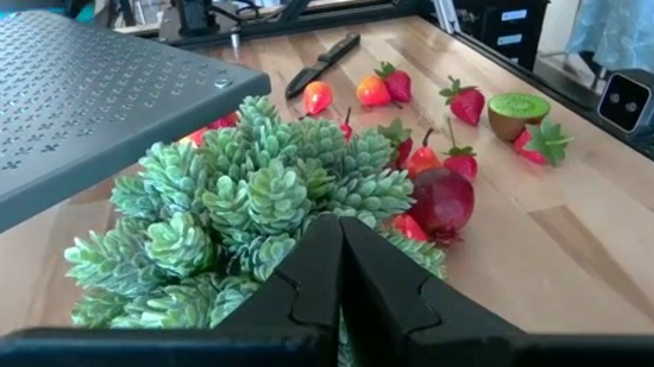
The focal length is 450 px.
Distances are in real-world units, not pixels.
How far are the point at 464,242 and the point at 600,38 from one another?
3.068m

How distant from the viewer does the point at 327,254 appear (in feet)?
0.273

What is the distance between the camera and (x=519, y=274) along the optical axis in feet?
1.045

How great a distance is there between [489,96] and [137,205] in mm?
455

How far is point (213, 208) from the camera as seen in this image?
165mm

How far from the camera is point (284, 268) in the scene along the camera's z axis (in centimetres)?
7.7

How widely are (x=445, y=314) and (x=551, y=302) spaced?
27.3 cm

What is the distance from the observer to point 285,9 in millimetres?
787

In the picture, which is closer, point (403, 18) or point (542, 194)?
point (542, 194)

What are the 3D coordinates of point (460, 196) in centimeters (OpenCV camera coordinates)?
(9.5, 0.9, 33.3)

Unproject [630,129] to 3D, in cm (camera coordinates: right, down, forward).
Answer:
(28.0, -5.1, 43.2)

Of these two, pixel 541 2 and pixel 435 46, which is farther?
pixel 541 2

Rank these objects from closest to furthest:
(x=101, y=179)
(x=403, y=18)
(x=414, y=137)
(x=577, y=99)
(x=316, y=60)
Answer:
(x=101, y=179) < (x=414, y=137) < (x=577, y=99) < (x=316, y=60) < (x=403, y=18)

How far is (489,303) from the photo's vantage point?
300 millimetres

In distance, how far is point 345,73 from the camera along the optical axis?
2.051 feet

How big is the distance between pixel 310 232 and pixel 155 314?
0.270 ft

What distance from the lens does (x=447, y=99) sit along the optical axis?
50.9 cm

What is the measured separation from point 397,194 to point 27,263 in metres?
0.321

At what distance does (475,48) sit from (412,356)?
2.257ft

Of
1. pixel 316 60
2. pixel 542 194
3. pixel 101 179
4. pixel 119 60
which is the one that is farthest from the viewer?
pixel 316 60

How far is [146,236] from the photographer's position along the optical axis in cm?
16.8

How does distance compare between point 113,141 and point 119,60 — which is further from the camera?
point 119,60

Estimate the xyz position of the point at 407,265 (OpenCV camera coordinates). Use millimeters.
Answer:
(14, 14, 79)
